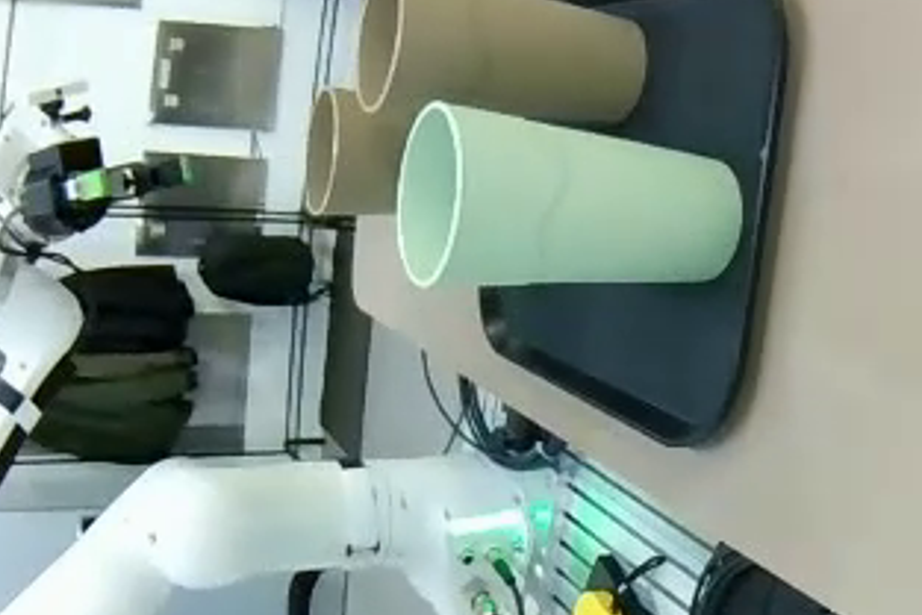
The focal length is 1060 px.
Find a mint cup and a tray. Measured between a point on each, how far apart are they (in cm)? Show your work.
Mint cup: at (514, 201), depth ≈ 46.1 cm
Tray: at (658, 354), depth ≈ 61.0 cm
Offset across the image ≈ 9.2 cm
Depth offset = 61.0 - 46.1 = 14.9 cm
Distance = √(offset across the image² + depth offset²) = √(9.2² + 14.9²) = 17.5 cm
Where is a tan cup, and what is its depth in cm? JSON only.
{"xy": [455, 39], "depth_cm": 54.9}
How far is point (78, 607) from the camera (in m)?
0.96
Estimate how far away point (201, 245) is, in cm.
411.1
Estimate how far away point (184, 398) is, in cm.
406.8
